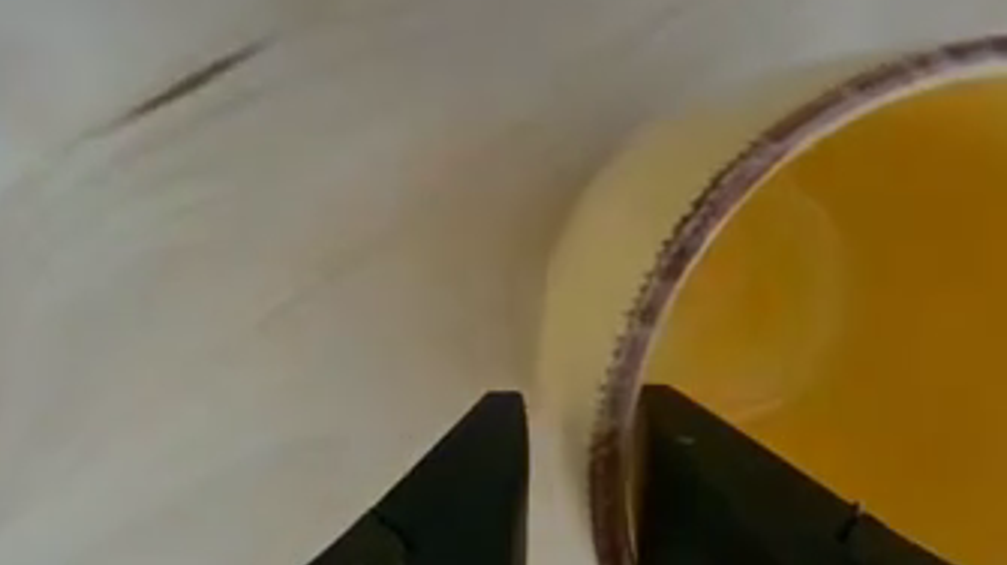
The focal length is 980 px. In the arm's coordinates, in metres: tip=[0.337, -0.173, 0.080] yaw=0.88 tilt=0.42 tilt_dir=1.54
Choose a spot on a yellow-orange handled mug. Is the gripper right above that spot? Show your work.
Yellow-orange handled mug: pixel (987, 256)
Where the gripper would land: (369, 319)
Gap right in the image: about 0.087 m
Gap up in the image: about 0.015 m
Image right, in the arm's axes = (cos(yaw), sin(yaw)) = (cos(0.88), sin(0.88)) = (0.637, 0.771)
Image up, in the arm's axes = (-sin(yaw), cos(yaw)) = (-0.771, 0.637)
Move = gap right * image right + gap up * image up = 0.087 * (0.637, 0.771) + 0.015 * (-0.771, 0.637) = (0.044, 0.077) m
New position = tip + move = (0.337, -0.173) + (0.044, 0.077) = (0.381, -0.096) m
Length of the move = sqrt(0.044^2 + 0.077^2) = 0.089 m
Lined up (within 0.02 m)? 0.089 >= 0.02, so no
